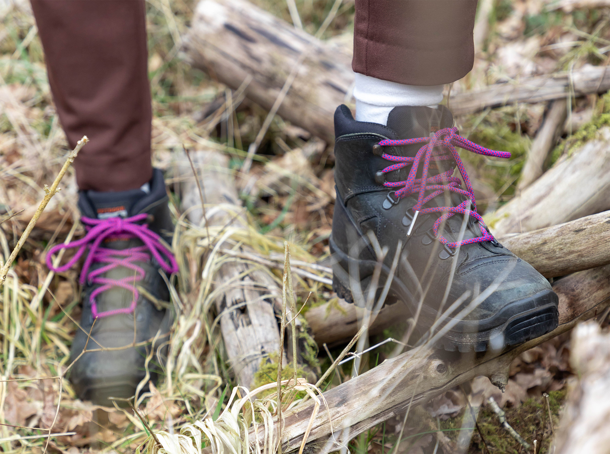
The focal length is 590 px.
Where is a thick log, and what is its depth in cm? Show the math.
Position in the image: (242, 290)
Endpoints: (202, 151), (253, 382)
Size in pixels = sqrt((253 - 202)^2 + (382 - 151)^2) = 237 px
Physical size: about 29.5 cm
Depth = focal length * physical size / size in pixels = 590 * 29.5 / 237 = 73.4 cm
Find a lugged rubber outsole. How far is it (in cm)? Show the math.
Position in the image: (493, 335)
Endpoints: (334, 291), (552, 329)
Size in pixels = sqrt((552 - 334)^2 + (329 - 291)^2) = 221 px
Physical size: about 19.6 cm
Depth = focal length * physical size / size in pixels = 590 * 19.6 / 221 = 52.3 cm
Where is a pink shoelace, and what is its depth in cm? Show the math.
Position in the image: (439, 180)
Endpoints: (417, 137), (474, 242)
Size in pixels = sqrt((474 - 417)^2 + (242 - 137)^2) = 119 px
Physical size: about 12.3 cm
Depth = focal length * physical size / size in pixels = 590 * 12.3 / 119 = 61.0 cm
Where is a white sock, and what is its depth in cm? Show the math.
Position in the image: (389, 98)
Endpoints: (355, 99), (442, 94)
Size in pixels = sqrt((442 - 355)^2 + (99 - 94)^2) = 87 px
Physical size: about 9.1 cm
Depth = focal length * physical size / size in pixels = 590 * 9.1 / 87 = 61.7 cm
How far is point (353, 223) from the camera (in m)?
0.67
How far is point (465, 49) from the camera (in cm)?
58.1
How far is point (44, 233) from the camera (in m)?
0.91
